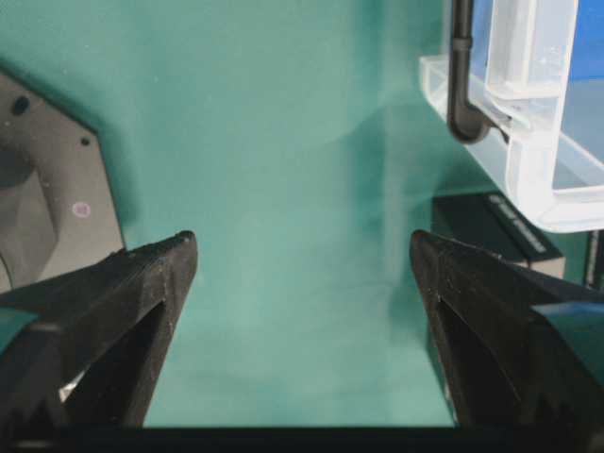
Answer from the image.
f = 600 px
1. What's the range from the camera to the point at (326, 372)? In cm, please.
about 47.7 centimeters
2. What's the range from the camera to the point at (192, 127)? In cm, please.
about 36.7 centimeters
3. What's the range from the camera to the point at (25, 171)? In cm, please.
about 36.8 centimeters
4. What's the range from the camera to the point at (104, 62)? In cm, please.
about 34.3 centimeters
